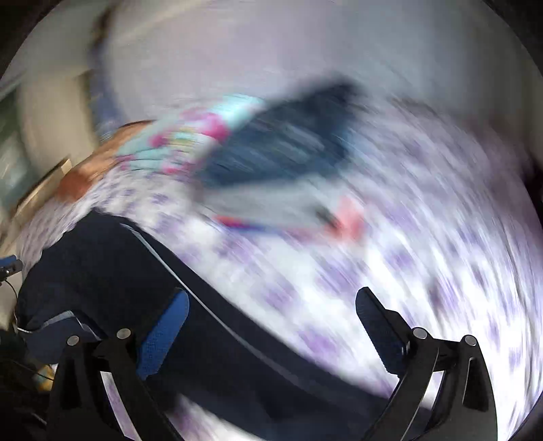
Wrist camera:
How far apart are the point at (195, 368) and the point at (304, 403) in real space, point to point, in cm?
11.9 centimeters

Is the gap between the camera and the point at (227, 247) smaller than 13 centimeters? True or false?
false

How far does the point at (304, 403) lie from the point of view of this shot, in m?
0.146 meters

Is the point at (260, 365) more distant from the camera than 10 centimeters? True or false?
true

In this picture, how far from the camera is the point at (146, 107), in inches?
31.6 inches

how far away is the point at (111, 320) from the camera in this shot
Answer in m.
0.201 meters

